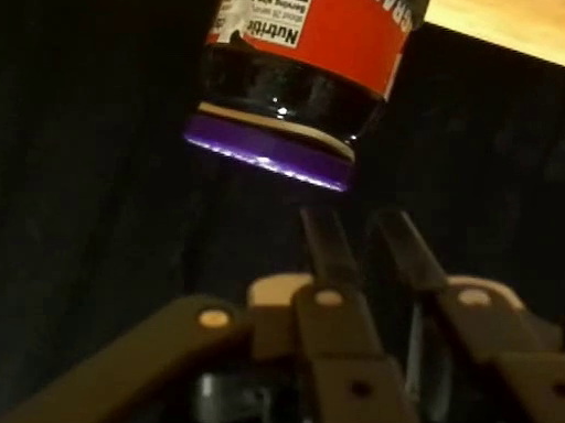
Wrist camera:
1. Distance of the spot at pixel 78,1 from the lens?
806 mm
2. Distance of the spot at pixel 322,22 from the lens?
280 mm
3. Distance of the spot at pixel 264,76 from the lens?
283 mm
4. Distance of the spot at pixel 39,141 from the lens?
823 mm
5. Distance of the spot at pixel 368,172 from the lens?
827 mm
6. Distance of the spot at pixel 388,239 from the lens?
159 mm
